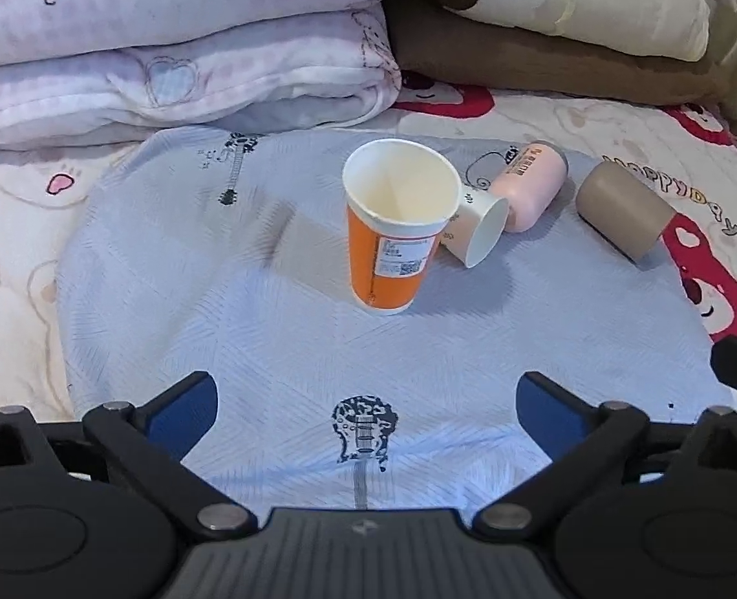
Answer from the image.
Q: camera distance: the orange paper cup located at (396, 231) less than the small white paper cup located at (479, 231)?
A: yes
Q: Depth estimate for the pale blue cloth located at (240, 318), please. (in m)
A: 0.406 metres
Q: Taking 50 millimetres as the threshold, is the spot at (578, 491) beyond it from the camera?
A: yes
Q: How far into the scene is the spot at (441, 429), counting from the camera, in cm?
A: 36.6 centimetres
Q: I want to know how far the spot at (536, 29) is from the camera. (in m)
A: 0.604 metres
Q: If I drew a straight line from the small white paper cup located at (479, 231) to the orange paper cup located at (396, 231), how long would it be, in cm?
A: 13.6 centimetres
